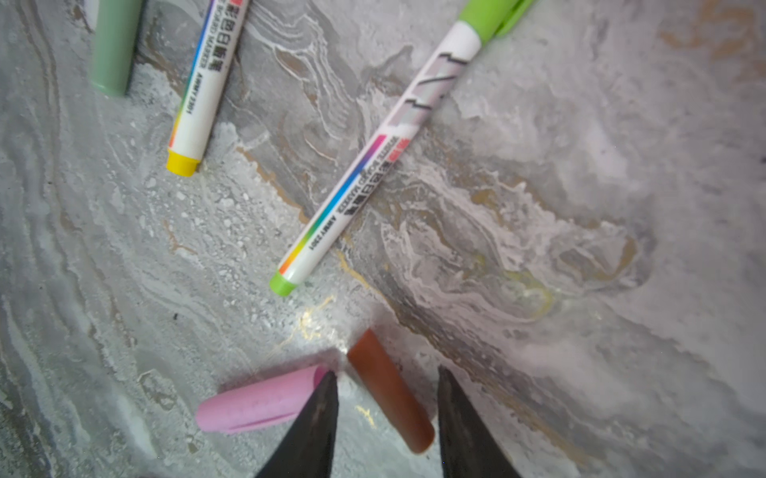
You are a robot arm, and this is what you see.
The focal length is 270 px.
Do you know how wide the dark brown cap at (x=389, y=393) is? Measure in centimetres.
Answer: 1.2 centimeters
